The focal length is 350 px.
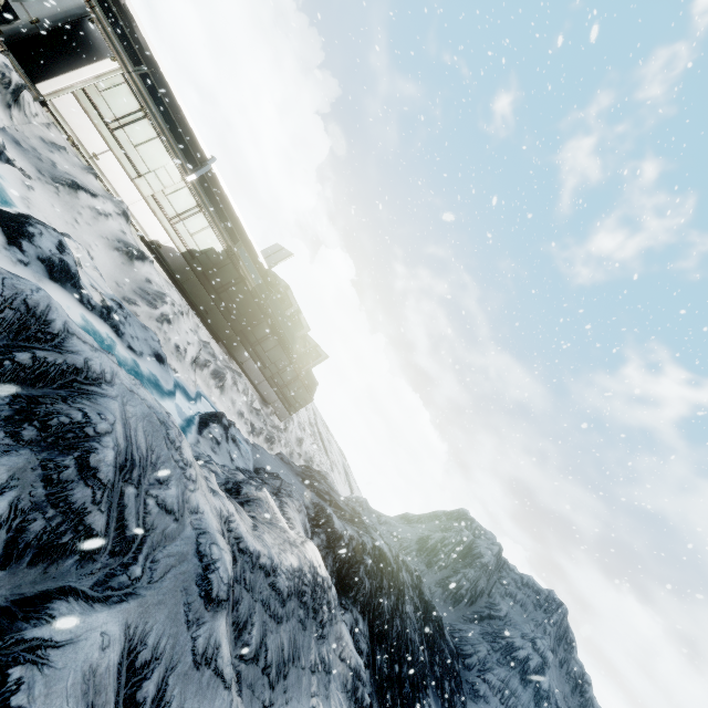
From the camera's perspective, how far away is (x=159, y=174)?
557 inches

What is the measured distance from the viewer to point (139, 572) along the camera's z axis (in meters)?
2.31

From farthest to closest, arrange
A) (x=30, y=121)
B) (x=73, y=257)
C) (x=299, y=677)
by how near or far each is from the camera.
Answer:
(x=30, y=121)
(x=73, y=257)
(x=299, y=677)

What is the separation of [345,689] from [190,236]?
53.3ft

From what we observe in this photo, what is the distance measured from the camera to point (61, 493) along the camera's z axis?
2072 mm

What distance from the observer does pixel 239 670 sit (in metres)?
3.11

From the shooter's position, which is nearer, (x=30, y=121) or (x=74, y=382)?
(x=74, y=382)

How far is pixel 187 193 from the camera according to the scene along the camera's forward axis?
14883mm

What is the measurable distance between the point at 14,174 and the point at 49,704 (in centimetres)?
1110

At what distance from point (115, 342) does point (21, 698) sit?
8005mm

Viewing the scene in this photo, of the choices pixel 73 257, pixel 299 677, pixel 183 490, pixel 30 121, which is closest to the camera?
pixel 183 490

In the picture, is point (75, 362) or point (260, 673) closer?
point (75, 362)

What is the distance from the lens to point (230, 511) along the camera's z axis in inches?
152

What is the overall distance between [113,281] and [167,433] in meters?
9.13

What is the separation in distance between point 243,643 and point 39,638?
2.21m

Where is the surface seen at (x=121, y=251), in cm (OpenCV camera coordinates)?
(-729, -320, 1109)

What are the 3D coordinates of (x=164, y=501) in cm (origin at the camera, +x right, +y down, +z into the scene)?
(-148, 115, 276)

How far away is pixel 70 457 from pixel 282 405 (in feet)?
68.0

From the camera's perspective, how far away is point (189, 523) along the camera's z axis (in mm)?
2932

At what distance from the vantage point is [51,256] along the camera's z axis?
6.71 m

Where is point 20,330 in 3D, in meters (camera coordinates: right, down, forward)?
(-2.27, -0.16, 2.41)

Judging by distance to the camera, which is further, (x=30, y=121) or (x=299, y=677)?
(x=30, y=121)

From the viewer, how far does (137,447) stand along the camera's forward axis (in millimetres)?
2746
